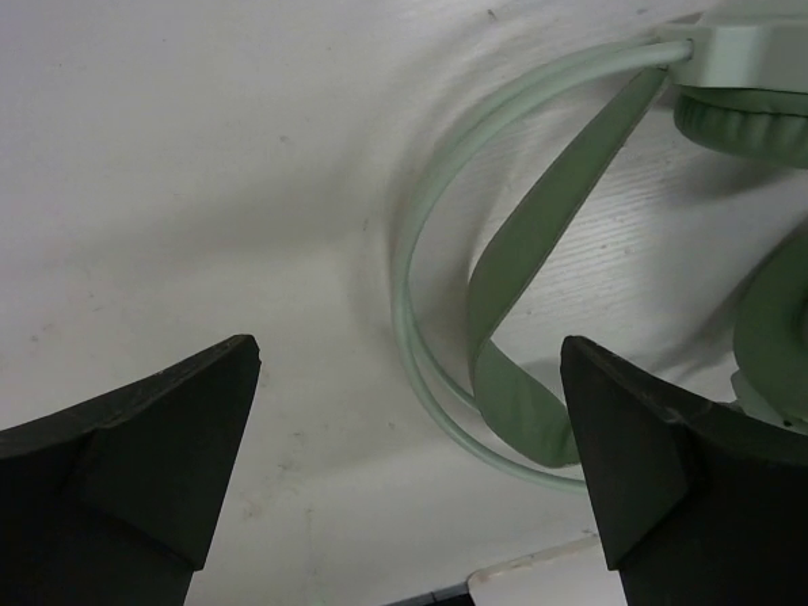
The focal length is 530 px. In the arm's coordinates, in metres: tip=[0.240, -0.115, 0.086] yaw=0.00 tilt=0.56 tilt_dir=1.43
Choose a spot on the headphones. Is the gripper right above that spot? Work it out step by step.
Headphones: at (769, 71)
Where the gripper would land: (407, 264)
Offset right in the picture ≈ 0.097 m
Offset up in the picture ≈ 0.072 m
Picture right, in the arm's axes = (cos(yaw), sin(yaw)) = (cos(0.00), sin(0.00)) = (1.000, 0.000)
Picture up, in the arm's axes = (-sin(yaw), cos(yaw)) = (0.000, 1.000)
Move = offset right × picture right + offset up × picture up = 0.097 × (1.000, 0.000) + 0.072 × (0.000, 1.000) = (0.097, 0.072) m
Goal = tip + move = (0.240, -0.115) + (0.097, 0.072) = (0.337, -0.043) m
Length of the move = √(0.097² + 0.072²) = 0.121 m
Lined up (within 0.02 m)? 0.121 ≥ 0.02, so no
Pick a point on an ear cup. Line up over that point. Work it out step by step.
Ear cup: at (793, 130)
Where the gripper would land: (407, 264)
Offset right in the picture ≈ 0.104 m
Offset up in the picture ≈ 0.056 m
Picture right, in the arm's axes = (cos(yaw), sin(yaw)) = (cos(0.00), sin(0.00)) = (1.000, 0.000)
Picture up, in the arm's axes = (-sin(yaw), cos(yaw)) = (0.000, 1.000)
Move = offset right × picture right + offset up × picture up = 0.104 × (1.000, 0.000) + 0.056 × (0.000, 1.000) = (0.104, 0.056) m
Goal = tip + move = (0.240, -0.115) + (0.104, 0.056) = (0.344, -0.059) m
Length of the move = √(0.104² + 0.056²) = 0.118 m
Lined up already (within 0.02 m)? 0.118 ≥ 0.02, so no
